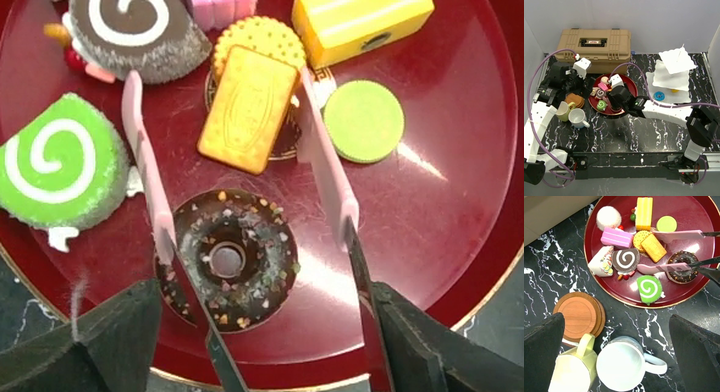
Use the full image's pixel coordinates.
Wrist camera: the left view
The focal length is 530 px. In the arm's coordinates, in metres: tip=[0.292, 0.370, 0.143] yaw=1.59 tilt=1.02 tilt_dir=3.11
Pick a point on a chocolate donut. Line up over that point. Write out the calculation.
Chocolate donut: at (230, 258)
Where the gripper would land: (246, 301)
Gap right in the picture ≈ -0.008 m
Gap up in the picture ≈ 0.020 m
Picture right, in the arm's axes = (cos(yaw), sin(yaw)) = (cos(1.59), sin(1.59)) = (-0.019, 1.000)
Picture up, in the arm's axes = (-sin(yaw), cos(yaw)) = (-1.000, -0.019)
Move = gap right * picture right + gap up * picture up = -0.008 * (-0.019, 1.000) + 0.020 * (-1.000, -0.019) = (-0.020, -0.008) m
Target = tip + move = (0.292, 0.370) + (-0.020, -0.008) = (0.272, 0.362) m
Length of the move = sqrt((-0.020)^2 + (-0.008)^2) = 0.022 m
Lined up already (within 0.02 m)? 0.022 >= 0.02, so no
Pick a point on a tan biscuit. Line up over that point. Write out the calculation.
Tan biscuit: at (251, 105)
Where the gripper would land: (246, 301)
Gap right in the picture ≈ 0.001 m
Gap up in the picture ≈ 0.094 m
Picture right, in the arm's axes = (cos(yaw), sin(yaw)) = (cos(1.59), sin(1.59)) = (-0.019, 1.000)
Picture up, in the arm's axes = (-sin(yaw), cos(yaw)) = (-1.000, -0.019)
Move = gap right * picture right + gap up * picture up = 0.001 * (-0.019, 1.000) + 0.094 * (-1.000, -0.019) = (-0.094, -0.001) m
Target = tip + move = (0.292, 0.370) + (-0.094, -0.001) = (0.198, 0.369) m
Length of the move = sqrt((-0.094)^2 + (-0.001)^2) = 0.094 m
Lined up already (within 0.02 m)? 0.094 >= 0.02, so no
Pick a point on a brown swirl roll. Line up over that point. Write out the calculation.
Brown swirl roll: at (132, 14)
Where the gripper would land: (246, 301)
Gap right in the picture ≈ -0.054 m
Gap up in the picture ≈ 0.128 m
Picture right, in the arm's axes = (cos(yaw), sin(yaw)) = (cos(1.59), sin(1.59)) = (-0.019, 1.000)
Picture up, in the arm's axes = (-sin(yaw), cos(yaw)) = (-1.000, -0.019)
Move = gap right * picture right + gap up * picture up = -0.054 * (-0.019, 1.000) + 0.128 * (-1.000, -0.019) = (-0.127, -0.056) m
Target = tip + move = (0.292, 0.370) + (-0.127, -0.056) = (0.165, 0.314) m
Length of the move = sqrt((-0.127)^2 + (-0.056)^2) = 0.139 m
Lined up already (within 0.02 m)? 0.139 >= 0.02, so no
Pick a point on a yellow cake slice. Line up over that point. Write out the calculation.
Yellow cake slice: at (362, 7)
Where the gripper would land: (246, 301)
Gap right in the picture ≈ 0.056 m
Gap up in the picture ≈ 0.146 m
Picture right, in the arm's axes = (cos(yaw), sin(yaw)) = (cos(1.59), sin(1.59)) = (-0.019, 1.000)
Picture up, in the arm's axes = (-sin(yaw), cos(yaw)) = (-1.000, -0.019)
Move = gap right * picture right + gap up * picture up = 0.056 * (-0.019, 1.000) + 0.146 * (-1.000, -0.019) = (-0.147, 0.053) m
Target = tip + move = (0.292, 0.370) + (-0.147, 0.053) = (0.145, 0.423) m
Length of the move = sqrt((-0.147)^2 + 0.053^2) = 0.156 m
Lined up already (within 0.02 m)? 0.156 >= 0.02, so no
